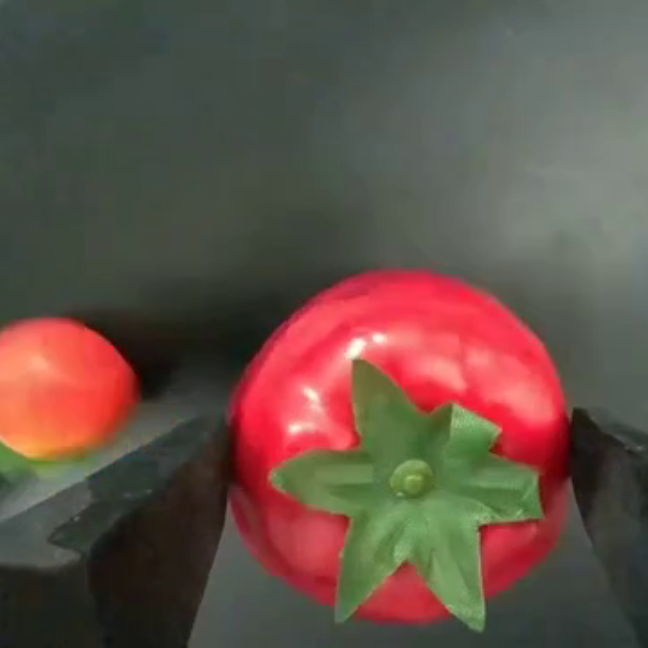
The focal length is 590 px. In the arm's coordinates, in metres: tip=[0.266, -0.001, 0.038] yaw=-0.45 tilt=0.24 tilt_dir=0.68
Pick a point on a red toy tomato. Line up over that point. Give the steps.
Red toy tomato: at (398, 414)
Where the gripper would land: (402, 431)
Offset right in the image ~ -0.004 m
Offset up in the image ~ 0.008 m
Image right, in the arm's axes = (cos(yaw), sin(yaw)) = (cos(-0.45), sin(-0.45)) = (0.900, -0.435)
Image up, in the arm's axes = (-sin(yaw), cos(yaw)) = (0.435, 0.900)
Move = offset right * image right + offset up * image up = -0.004 * (0.900, -0.435) + 0.008 * (0.435, 0.900) = (0.000, 0.009) m
Target = tip + move = (0.266, -0.001) + (0.000, 0.009) = (0.266, 0.008) m
Distance to move = sqrt(0.000**2 + 0.009**2) = 0.009 m
Lined up already (within 0.02 m)? 0.009 < 0.02, so yes
